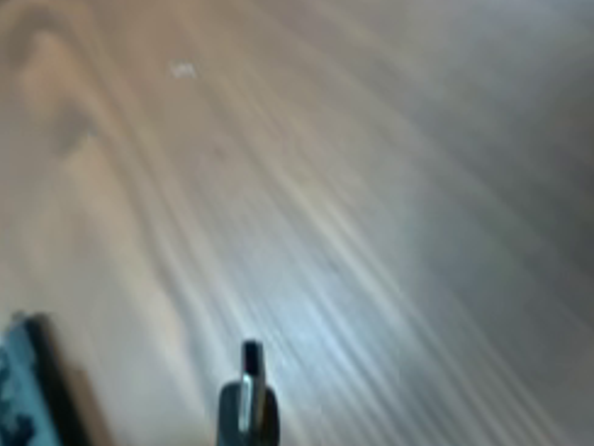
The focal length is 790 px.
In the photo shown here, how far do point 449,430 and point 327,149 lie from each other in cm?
13.9

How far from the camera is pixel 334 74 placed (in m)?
0.374

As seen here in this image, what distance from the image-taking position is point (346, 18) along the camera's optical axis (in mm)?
376

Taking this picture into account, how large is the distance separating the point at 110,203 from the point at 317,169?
0.573ft

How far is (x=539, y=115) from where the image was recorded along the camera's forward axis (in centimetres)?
29.8

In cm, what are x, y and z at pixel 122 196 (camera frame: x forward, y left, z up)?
(48.1, 10.8, 1.6)

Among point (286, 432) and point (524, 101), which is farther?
point (286, 432)

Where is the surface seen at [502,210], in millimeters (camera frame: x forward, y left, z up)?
(301, -76, 4)

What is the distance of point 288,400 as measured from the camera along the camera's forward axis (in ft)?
1.171

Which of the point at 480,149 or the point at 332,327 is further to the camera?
the point at 332,327

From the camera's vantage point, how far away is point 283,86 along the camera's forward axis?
0.398 metres

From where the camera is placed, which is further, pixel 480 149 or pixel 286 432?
pixel 286 432

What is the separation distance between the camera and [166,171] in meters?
0.454

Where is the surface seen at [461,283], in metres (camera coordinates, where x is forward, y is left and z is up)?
(0.307, -0.062, -0.024)

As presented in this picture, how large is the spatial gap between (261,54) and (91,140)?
0.164 meters

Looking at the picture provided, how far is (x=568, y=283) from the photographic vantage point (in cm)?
27.8

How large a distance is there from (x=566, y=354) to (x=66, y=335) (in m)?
0.332

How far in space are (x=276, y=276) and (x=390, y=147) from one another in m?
0.083

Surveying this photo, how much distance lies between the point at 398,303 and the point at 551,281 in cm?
6.5

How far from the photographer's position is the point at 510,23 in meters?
0.314

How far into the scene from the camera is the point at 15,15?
2.111 ft
